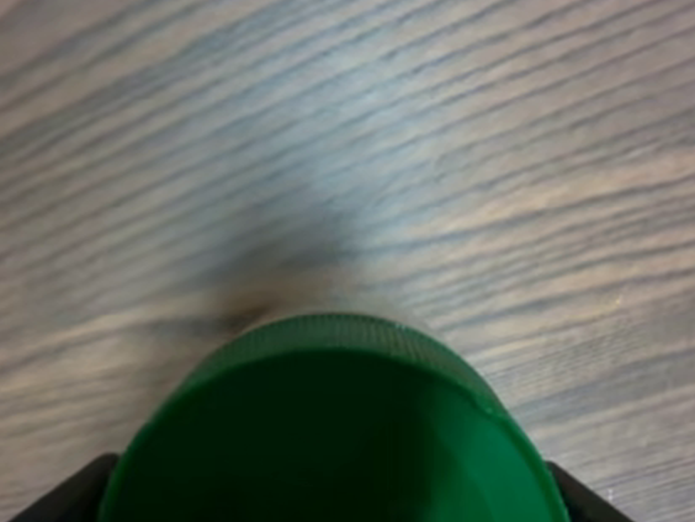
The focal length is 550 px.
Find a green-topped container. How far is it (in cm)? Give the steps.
Pixel: (332, 472)
Endpoints: (125, 455), (537, 455)
Span in the image = 537 - 125 = 412 px
Real span ≈ 5.5 cm
Depth = focal length · real span / span in the image = 550 · 5.5 / 412 = 7.3 cm
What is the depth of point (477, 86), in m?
0.186
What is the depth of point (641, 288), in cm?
19.4
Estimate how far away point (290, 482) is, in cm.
7.2
